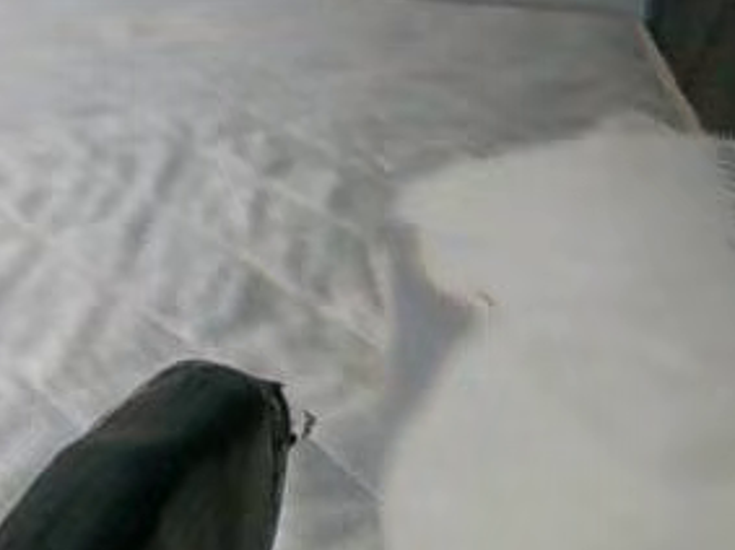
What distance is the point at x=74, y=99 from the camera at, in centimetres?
103.2 cm

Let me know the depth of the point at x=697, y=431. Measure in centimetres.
37.0 cm

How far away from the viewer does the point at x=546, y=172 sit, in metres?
0.609 m

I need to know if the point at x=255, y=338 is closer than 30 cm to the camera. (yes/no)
no

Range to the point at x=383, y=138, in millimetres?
991 mm

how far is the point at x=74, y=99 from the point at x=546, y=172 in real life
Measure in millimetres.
566 mm

